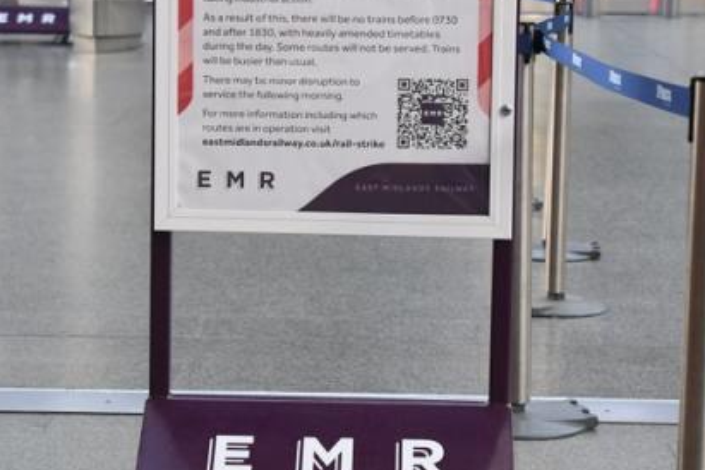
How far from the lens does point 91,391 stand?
159 inches

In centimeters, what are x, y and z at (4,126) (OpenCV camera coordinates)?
(-185, -58, 884)

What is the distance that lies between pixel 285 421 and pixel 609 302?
2059 mm

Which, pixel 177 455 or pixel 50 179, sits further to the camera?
pixel 50 179

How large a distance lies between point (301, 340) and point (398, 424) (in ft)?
4.50

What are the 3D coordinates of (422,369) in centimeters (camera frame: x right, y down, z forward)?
(18, 35, 432)

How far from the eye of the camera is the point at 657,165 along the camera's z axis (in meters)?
7.81

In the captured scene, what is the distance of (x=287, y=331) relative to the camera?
4658mm

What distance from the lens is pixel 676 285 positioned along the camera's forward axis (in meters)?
5.33

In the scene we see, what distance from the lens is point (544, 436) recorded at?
3.78m

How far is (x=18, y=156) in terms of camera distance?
7.73 meters

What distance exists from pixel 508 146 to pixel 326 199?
359 mm

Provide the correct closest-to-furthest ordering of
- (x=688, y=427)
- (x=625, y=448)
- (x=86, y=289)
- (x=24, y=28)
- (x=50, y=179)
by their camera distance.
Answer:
(x=688, y=427) → (x=625, y=448) → (x=86, y=289) → (x=50, y=179) → (x=24, y=28)

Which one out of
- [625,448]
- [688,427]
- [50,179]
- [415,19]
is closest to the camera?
[688,427]

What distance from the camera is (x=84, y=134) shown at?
8.56 m

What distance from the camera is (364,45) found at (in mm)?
3121

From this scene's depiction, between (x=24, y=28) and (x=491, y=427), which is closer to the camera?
(x=491, y=427)

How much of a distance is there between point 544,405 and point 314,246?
2.03 meters

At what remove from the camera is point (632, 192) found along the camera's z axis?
7.04m

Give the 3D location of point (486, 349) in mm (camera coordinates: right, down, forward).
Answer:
(362, 308, 4543)

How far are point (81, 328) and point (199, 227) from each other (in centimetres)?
154

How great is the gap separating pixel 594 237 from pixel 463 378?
197 cm

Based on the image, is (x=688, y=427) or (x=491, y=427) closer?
(x=688, y=427)
